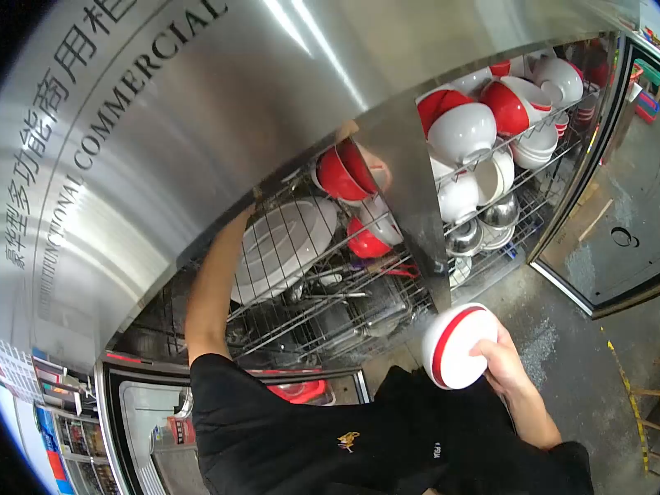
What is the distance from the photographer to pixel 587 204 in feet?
3.365

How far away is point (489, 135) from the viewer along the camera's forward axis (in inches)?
11.83

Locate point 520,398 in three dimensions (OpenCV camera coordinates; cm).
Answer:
(27.0, 22.3, 24.0)

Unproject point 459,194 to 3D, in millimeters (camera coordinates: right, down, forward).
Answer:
(243, -102, 429)

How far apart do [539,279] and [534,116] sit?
4.297 feet

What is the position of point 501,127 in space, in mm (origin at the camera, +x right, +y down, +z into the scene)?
(302, -221, 342)

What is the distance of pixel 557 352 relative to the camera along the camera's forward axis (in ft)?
2.969

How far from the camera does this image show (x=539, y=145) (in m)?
0.421

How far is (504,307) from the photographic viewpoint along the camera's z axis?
1.195 metres

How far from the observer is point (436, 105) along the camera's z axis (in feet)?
1.081

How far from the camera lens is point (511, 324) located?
1147 mm

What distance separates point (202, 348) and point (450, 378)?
352mm

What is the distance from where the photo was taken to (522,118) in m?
0.303

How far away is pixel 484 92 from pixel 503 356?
430 mm

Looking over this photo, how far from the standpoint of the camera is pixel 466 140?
12.45 inches
